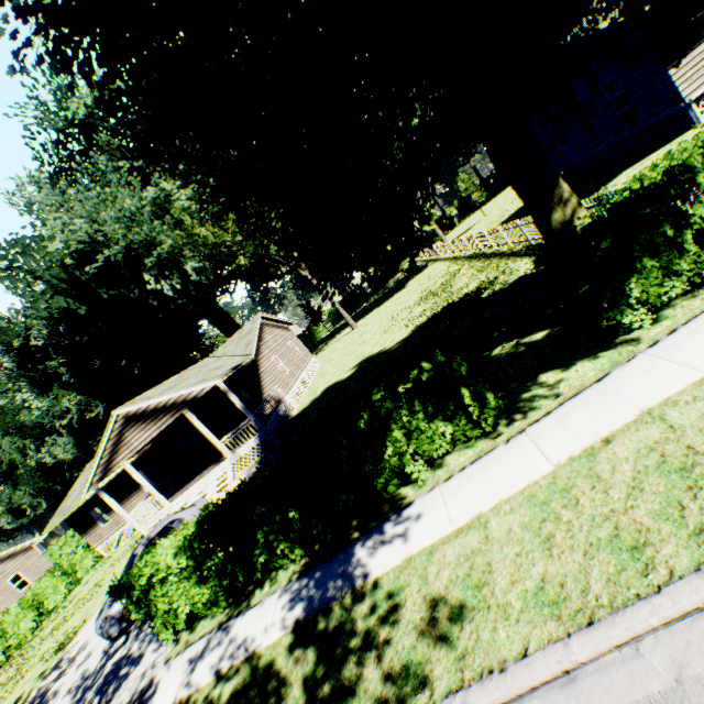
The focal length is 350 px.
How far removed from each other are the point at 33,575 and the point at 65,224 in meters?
33.5

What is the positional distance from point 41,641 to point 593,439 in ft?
92.8

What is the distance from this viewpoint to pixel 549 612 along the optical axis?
3.59 meters

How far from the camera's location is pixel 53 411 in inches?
1385

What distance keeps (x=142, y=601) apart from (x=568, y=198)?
516 inches

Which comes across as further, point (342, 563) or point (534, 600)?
point (342, 563)

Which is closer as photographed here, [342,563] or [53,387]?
[342,563]

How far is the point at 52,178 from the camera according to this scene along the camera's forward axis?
3831 cm

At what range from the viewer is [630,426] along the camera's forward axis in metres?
4.70

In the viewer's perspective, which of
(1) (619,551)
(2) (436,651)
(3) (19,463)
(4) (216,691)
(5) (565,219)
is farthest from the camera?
(3) (19,463)

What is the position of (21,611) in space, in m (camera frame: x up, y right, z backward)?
(-16.57, -21.14, -22.52)

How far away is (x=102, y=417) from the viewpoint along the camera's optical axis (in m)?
39.3

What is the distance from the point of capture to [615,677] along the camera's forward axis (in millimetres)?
2979

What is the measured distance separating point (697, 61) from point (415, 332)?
14471 millimetres

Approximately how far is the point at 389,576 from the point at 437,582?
951 millimetres

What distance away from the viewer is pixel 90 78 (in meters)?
6.40

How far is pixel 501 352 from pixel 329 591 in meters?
6.83

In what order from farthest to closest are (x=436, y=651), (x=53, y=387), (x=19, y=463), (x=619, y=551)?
(x=19, y=463), (x=53, y=387), (x=436, y=651), (x=619, y=551)

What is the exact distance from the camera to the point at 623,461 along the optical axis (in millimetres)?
4367

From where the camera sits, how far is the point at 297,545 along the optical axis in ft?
24.8

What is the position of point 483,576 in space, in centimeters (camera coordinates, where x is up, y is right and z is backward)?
(-281, 164, -440)

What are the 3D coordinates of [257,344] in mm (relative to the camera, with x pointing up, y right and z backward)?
(496, -6521, -24406)

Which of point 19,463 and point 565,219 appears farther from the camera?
point 19,463
